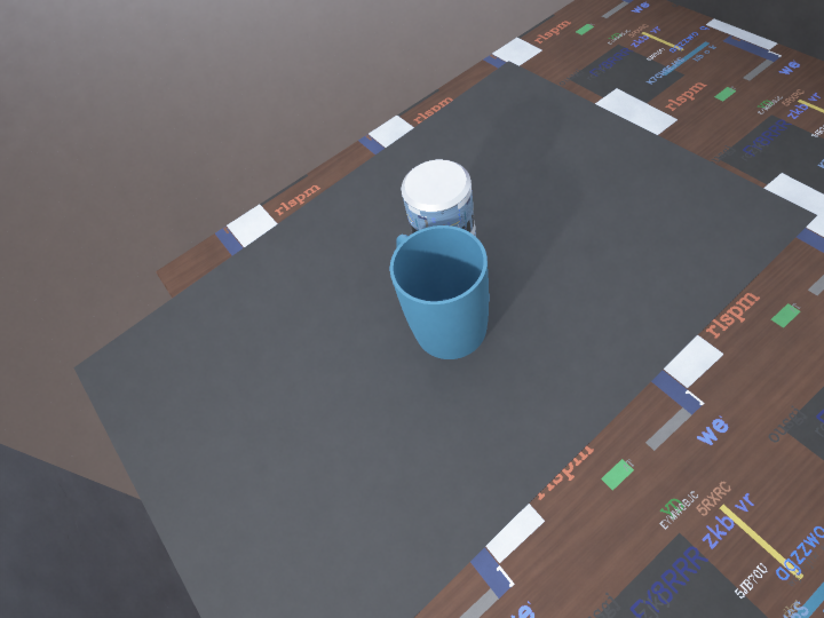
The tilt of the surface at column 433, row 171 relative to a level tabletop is 0 deg.
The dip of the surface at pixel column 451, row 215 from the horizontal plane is 90 deg.
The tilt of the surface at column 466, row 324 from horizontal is 88 deg.
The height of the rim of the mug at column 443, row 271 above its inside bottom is 10.9 cm.
